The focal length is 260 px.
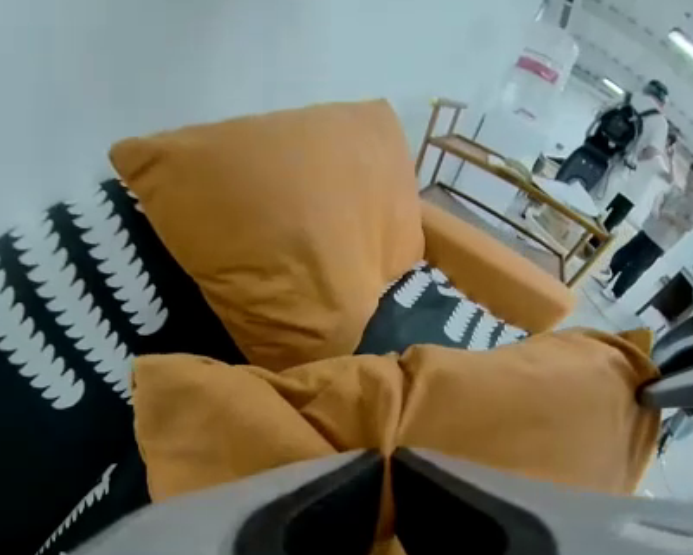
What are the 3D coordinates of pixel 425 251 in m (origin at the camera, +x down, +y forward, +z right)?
(-0.070, 0.651, 0.200)

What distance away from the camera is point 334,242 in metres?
0.347

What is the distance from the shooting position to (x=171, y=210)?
234mm

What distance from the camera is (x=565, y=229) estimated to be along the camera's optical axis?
111.3 cm

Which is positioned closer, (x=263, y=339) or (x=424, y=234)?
(x=263, y=339)

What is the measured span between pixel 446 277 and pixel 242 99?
0.569 m

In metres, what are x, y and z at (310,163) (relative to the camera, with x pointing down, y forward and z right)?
(-0.140, 0.320, -0.046)

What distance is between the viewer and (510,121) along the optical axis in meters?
1.024

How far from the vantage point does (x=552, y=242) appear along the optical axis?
110.0cm

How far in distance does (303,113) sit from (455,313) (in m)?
0.484

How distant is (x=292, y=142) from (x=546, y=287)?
615 mm

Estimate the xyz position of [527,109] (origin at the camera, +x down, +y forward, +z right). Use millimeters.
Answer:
(-825, 981, 806)

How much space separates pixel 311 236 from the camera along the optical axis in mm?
316

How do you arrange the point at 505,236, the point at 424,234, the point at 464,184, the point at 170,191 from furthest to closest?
1. the point at 464,184
2. the point at 505,236
3. the point at 424,234
4. the point at 170,191

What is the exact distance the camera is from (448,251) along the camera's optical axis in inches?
24.31

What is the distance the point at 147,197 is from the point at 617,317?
2880mm

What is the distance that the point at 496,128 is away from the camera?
3.498ft

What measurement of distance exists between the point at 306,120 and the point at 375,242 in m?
0.220

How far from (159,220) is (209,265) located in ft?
0.223

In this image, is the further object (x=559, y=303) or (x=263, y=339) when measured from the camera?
(x=559, y=303)

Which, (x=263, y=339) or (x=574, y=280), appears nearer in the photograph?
(x=263, y=339)

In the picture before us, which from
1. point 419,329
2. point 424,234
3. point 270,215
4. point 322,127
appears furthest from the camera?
point 424,234

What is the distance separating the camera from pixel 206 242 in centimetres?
25.3
